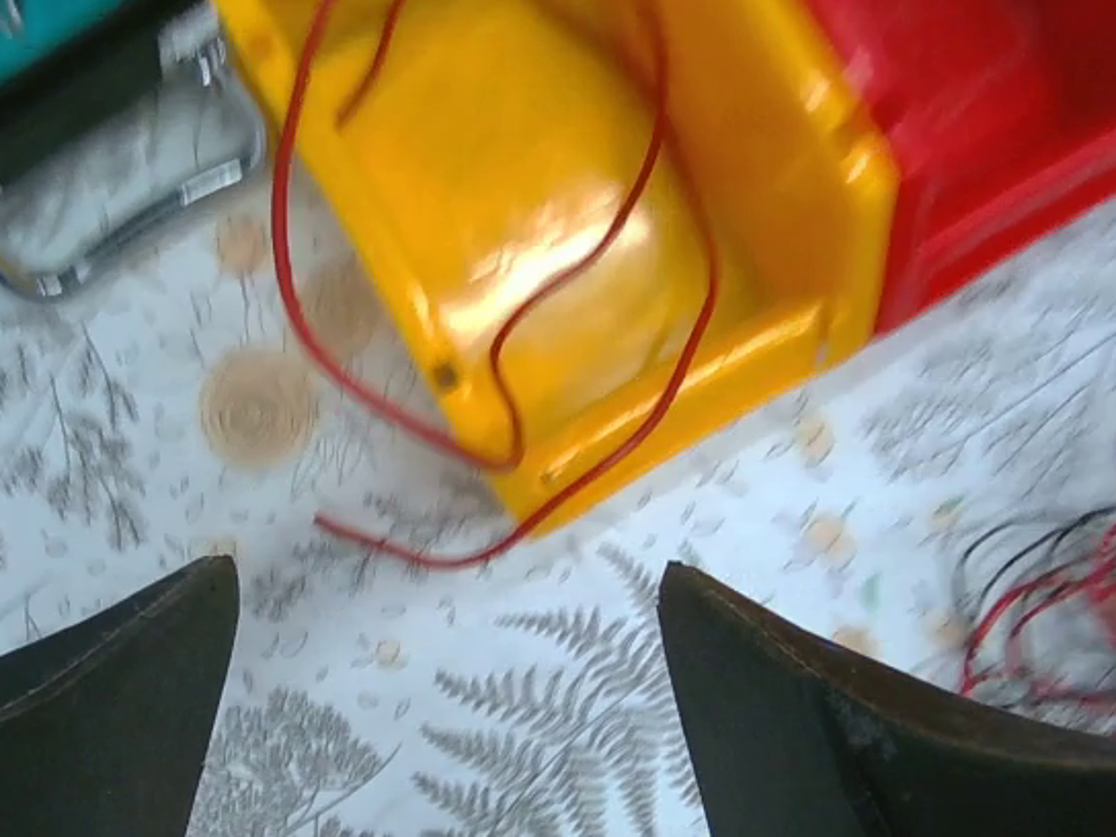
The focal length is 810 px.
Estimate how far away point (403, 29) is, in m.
0.260
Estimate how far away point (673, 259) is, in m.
0.267
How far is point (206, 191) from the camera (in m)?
0.259
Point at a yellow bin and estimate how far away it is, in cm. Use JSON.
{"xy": [487, 158], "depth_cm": 26.4}
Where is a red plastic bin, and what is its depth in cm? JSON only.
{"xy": [993, 85], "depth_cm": 26.4}
